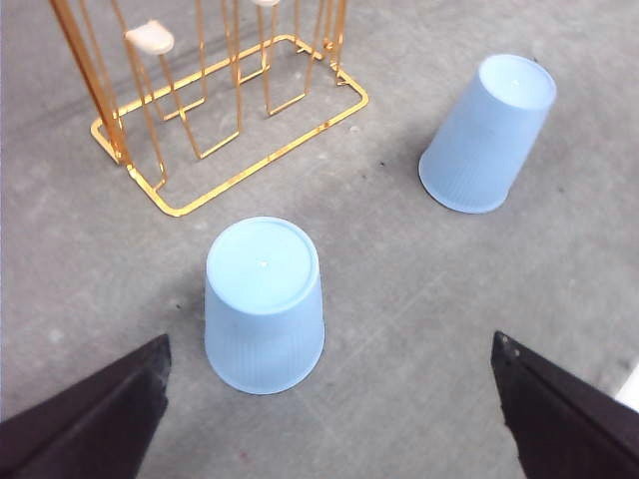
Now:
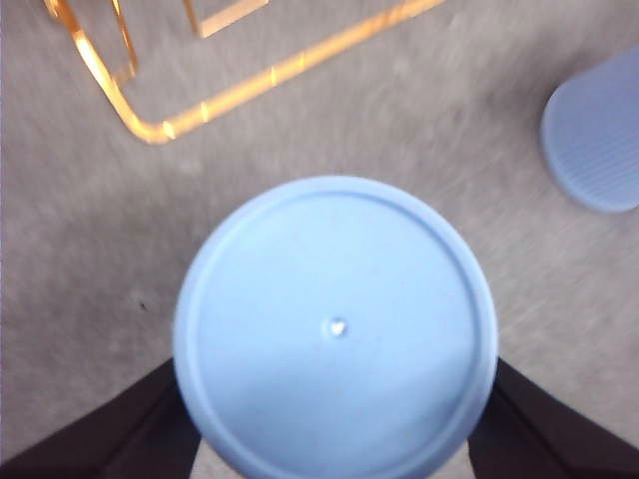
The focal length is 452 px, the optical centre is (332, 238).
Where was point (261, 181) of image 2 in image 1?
hidden
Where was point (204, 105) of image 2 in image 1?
[206, 193]
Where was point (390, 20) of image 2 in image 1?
[313, 134]
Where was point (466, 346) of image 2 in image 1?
moved
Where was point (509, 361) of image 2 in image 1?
[429, 310]
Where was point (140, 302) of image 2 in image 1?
[176, 304]
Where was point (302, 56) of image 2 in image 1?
[262, 160]
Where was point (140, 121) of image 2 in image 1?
[169, 207]
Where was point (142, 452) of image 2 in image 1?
on the gripper
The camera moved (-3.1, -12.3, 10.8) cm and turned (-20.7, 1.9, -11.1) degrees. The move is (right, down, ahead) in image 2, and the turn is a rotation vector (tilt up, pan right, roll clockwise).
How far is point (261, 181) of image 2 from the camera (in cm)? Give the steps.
Match in image 1: hidden, so can't triangulate
Depth ≈ 23.0 cm
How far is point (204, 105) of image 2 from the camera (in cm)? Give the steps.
Match in image 1: (206, 193)
Lens distortion: small
Without the rotation = (206, 193) rotated by (20.7, -1.9, 11.1) degrees = (203, -16)
Disparity in y = -16 - 105 = -121 px
Pixels from centre = -16 - 238 = -254 px
Depth = (focal length · move down - pixels from centre · move ahead) / disparity = (452 · (-12.3) - (-254) · 10.8) / (-121) = (-5559.6 - (-2743.2)) / (-121) = -2816.4 / (-121) = 23.3 cm
